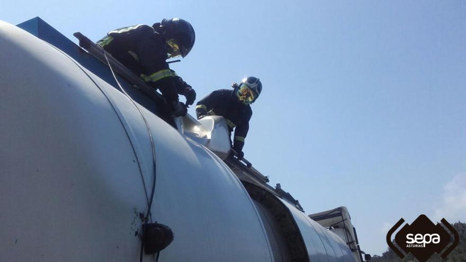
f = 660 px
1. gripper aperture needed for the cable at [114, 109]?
It's about 1.3 cm across.
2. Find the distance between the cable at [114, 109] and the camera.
Roughly 397.1 cm from the viewpoint.
